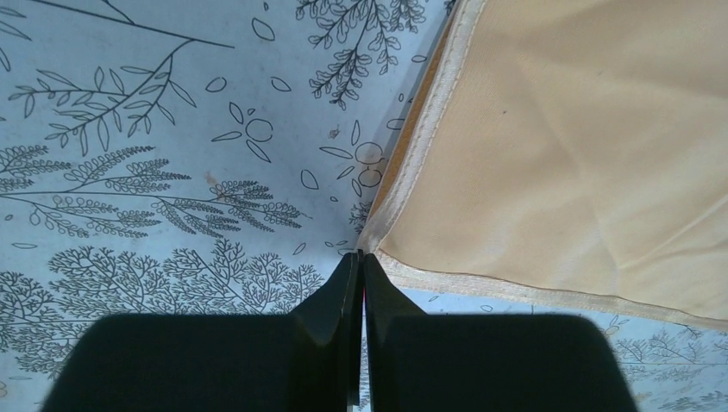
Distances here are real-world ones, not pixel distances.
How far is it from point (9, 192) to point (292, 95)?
93 mm

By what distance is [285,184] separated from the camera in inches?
5.11

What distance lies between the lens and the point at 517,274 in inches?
7.05

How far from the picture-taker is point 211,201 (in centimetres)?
12.9

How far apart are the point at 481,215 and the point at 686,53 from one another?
3.46 inches

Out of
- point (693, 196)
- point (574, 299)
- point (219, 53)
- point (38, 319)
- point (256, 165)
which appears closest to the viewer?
point (219, 53)

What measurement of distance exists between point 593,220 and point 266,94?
0.484 ft

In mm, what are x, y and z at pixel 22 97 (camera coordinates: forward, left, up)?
(100, 92, 29)

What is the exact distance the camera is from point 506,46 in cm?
11.5

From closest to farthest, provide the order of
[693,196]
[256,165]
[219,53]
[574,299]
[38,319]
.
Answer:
1. [219,53]
2. [256,165]
3. [38,319]
4. [693,196]
5. [574,299]

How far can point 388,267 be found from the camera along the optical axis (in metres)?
0.160

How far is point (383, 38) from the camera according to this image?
108 millimetres

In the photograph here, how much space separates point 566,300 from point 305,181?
0.160m

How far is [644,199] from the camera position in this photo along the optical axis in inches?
6.39

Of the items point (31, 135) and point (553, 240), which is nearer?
point (31, 135)

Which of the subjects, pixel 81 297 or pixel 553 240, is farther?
pixel 553 240

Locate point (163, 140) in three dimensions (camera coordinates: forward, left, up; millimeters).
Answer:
(114, 62, 20)

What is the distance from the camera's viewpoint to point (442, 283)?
0.173m

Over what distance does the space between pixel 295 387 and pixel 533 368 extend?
0.88 inches

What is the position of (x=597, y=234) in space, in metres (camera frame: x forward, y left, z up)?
(0.170, -0.109, -0.013)

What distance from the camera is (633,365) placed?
10.61 inches

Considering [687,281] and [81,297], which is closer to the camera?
[81,297]

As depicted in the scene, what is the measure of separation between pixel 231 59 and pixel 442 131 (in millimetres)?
69
